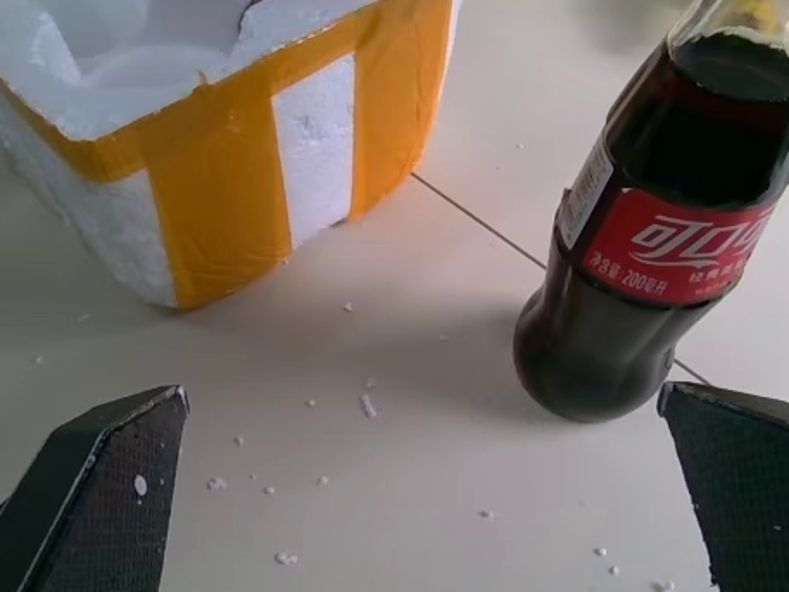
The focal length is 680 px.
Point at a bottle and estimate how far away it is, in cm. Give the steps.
Position in the image: (665, 213)
Edge pixels: (606, 126), (770, 214)
Size in pixels = √((770 - 606)² + (214 - 126)²) = 186 px
Real size ≈ 4.6 cm
Depth = focal length × real size / size in pixels = 680 × 4.6 / 186 = 16.8 cm
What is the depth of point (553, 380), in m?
0.239
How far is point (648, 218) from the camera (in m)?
0.173
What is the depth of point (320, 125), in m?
0.237
